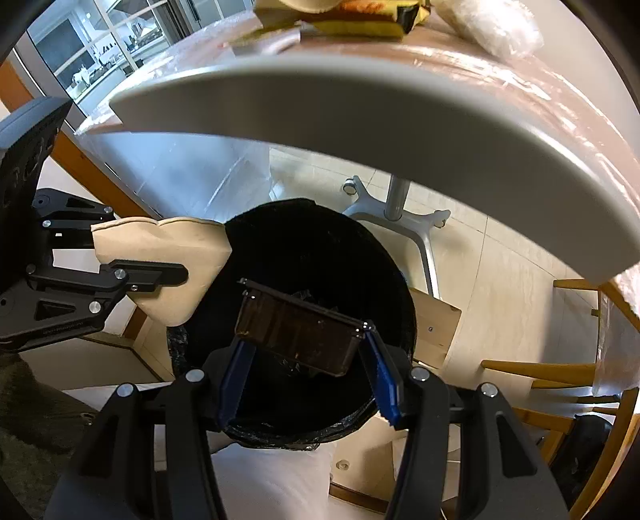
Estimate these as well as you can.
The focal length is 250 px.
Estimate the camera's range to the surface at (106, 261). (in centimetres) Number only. 11.8
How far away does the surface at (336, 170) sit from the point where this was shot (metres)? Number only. 1.071
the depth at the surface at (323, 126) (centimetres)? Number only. 7.1
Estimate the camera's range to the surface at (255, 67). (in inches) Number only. 2.3
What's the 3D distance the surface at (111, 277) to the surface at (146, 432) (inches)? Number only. 3.7
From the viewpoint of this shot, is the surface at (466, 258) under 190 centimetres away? Yes.
